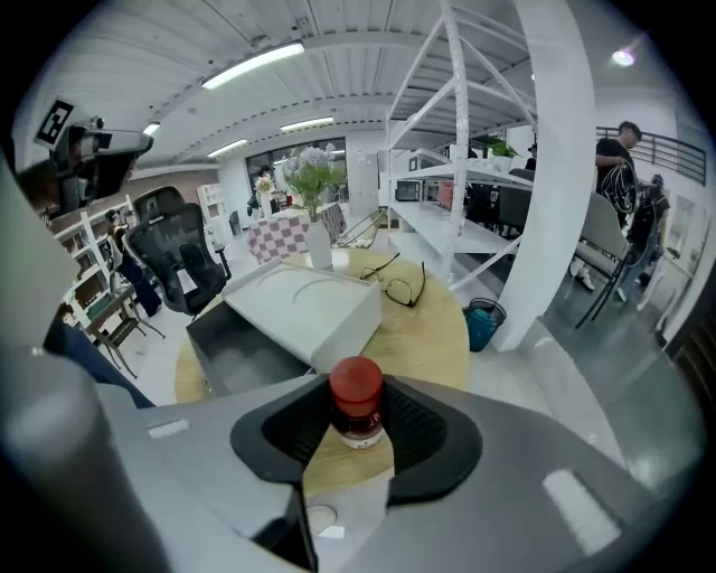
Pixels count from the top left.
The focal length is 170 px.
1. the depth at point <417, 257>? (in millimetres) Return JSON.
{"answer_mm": 1820}
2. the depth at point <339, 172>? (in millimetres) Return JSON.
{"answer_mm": 390}
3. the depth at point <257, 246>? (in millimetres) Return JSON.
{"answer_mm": 1309}
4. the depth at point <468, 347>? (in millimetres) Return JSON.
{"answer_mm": 224}
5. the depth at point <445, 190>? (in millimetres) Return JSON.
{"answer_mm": 3136}
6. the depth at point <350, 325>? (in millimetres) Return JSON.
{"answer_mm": 191}
